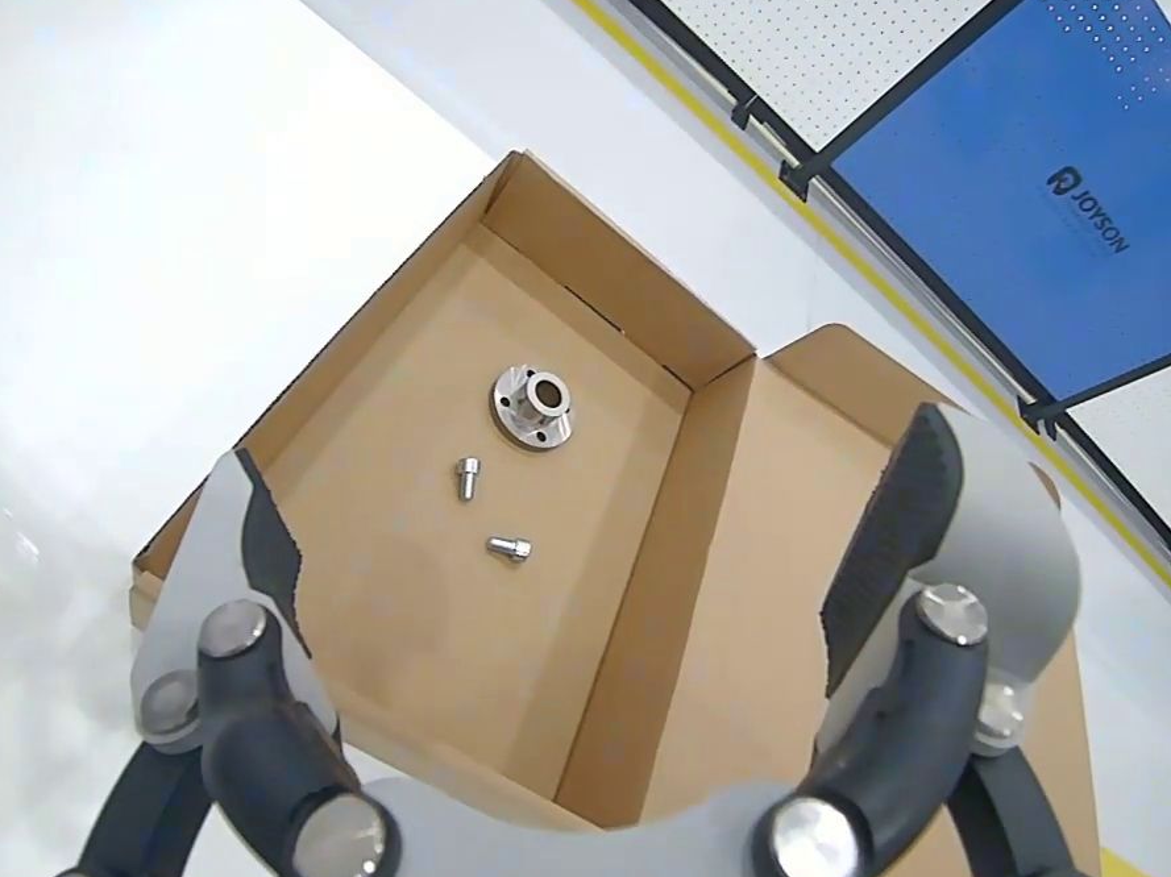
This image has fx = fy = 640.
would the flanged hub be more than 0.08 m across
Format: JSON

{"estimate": false}

